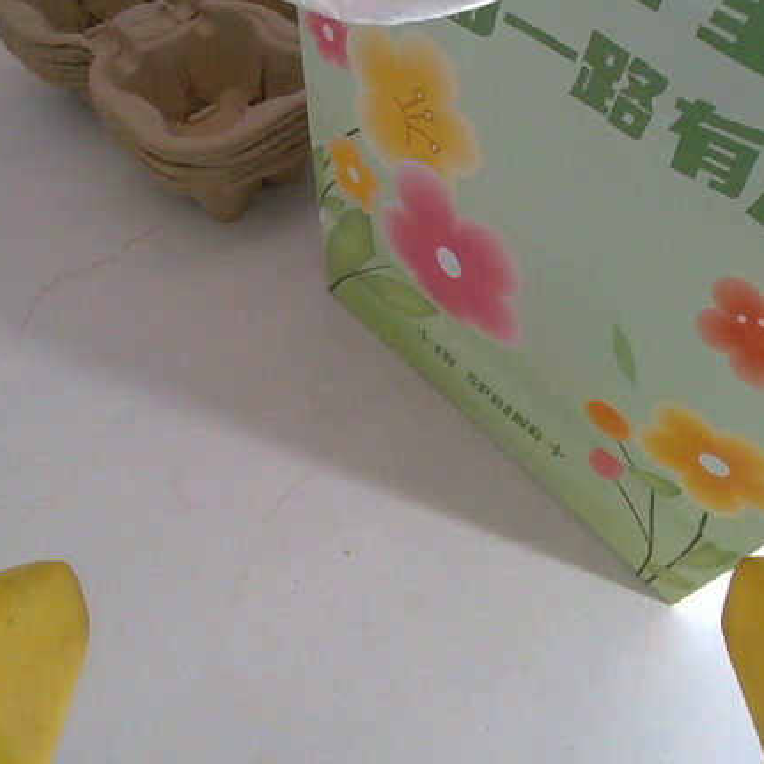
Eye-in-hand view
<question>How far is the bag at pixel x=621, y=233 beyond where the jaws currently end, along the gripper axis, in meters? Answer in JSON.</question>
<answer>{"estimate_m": 0.098}</answer>
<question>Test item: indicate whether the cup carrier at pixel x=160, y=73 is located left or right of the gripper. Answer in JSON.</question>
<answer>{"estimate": "left"}</answer>
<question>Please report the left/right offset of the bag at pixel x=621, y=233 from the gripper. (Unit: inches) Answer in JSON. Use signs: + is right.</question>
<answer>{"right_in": 2.2}</answer>
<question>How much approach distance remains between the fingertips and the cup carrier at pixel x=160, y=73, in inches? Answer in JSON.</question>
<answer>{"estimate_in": 12.1}</answer>
